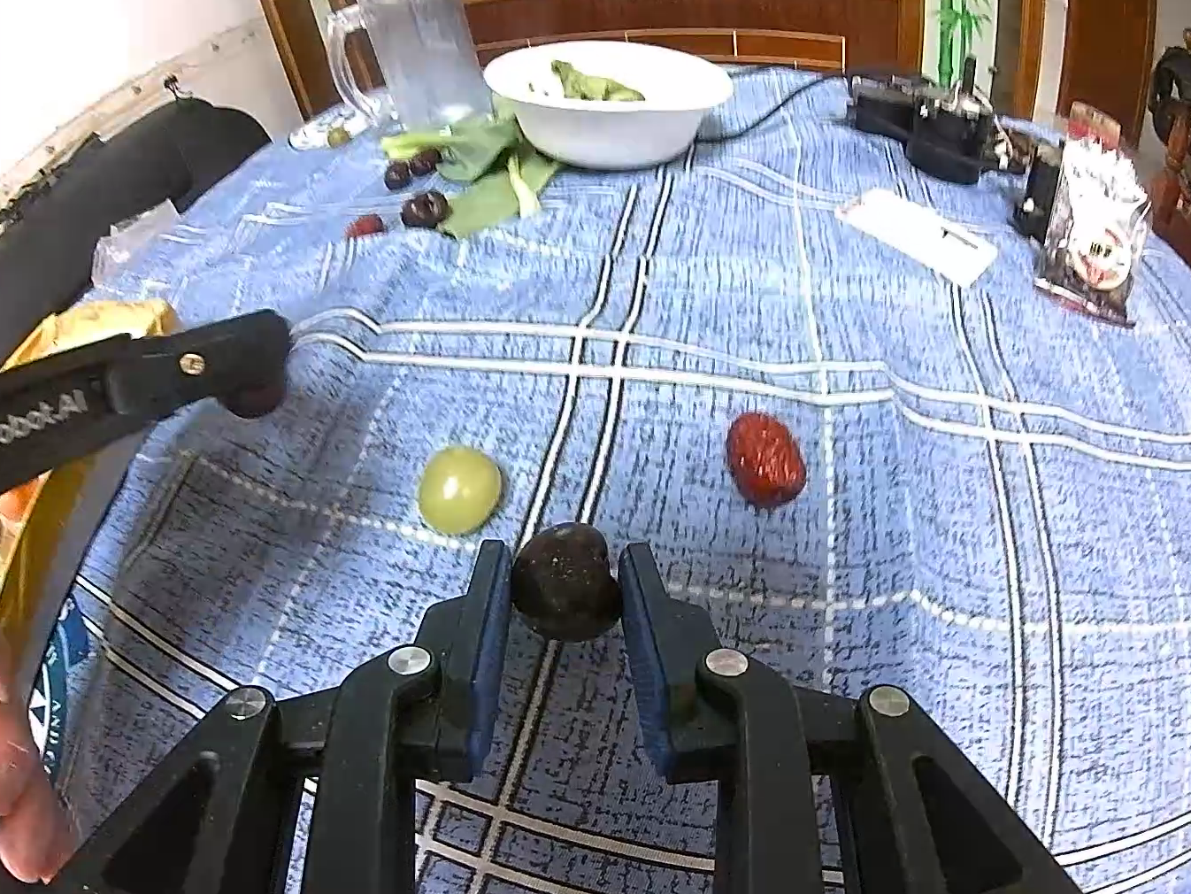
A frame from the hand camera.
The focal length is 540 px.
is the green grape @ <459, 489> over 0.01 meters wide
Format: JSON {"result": true}
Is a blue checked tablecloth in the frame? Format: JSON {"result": true}
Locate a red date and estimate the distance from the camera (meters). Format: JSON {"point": [764, 458], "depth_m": 0.14}
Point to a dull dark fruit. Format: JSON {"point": [565, 582]}
